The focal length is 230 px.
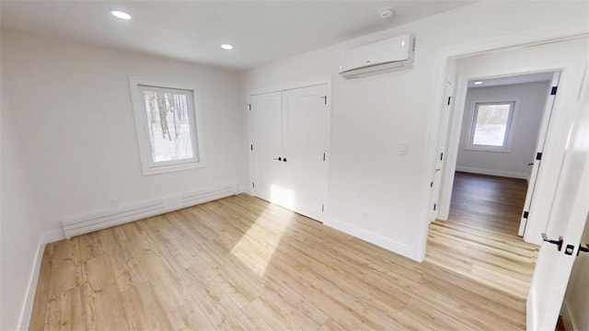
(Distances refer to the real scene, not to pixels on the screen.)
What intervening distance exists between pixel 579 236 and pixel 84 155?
447 cm

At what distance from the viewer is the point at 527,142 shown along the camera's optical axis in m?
5.88

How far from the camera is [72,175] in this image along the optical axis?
9.34 ft

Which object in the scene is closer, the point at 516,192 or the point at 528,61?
the point at 528,61

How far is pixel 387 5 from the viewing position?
186 centimetres

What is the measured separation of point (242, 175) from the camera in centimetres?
466

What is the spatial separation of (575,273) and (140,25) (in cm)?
430

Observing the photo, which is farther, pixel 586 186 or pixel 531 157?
pixel 531 157

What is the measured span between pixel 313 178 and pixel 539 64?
294 cm

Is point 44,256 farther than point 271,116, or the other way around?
point 271,116

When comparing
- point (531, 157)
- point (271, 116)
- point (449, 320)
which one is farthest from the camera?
point (531, 157)

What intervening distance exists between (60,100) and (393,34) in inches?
151

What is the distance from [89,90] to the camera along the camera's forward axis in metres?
2.84

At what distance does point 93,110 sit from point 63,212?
134cm

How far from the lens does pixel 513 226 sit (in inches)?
127

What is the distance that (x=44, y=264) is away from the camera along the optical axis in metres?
2.35

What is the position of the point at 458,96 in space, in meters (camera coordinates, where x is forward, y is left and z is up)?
(3.05, -2.22, 0.94)

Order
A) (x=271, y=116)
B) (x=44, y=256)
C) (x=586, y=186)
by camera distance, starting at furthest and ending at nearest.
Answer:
(x=271, y=116)
(x=44, y=256)
(x=586, y=186)

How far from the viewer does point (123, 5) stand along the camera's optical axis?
6.07 feet

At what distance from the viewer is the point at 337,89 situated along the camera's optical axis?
9.24ft

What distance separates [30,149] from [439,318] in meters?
4.40

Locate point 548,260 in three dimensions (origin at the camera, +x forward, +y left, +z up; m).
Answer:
(1.46, -1.65, -0.62)

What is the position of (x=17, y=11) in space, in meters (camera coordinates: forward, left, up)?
(1.93, 2.37, 1.32)
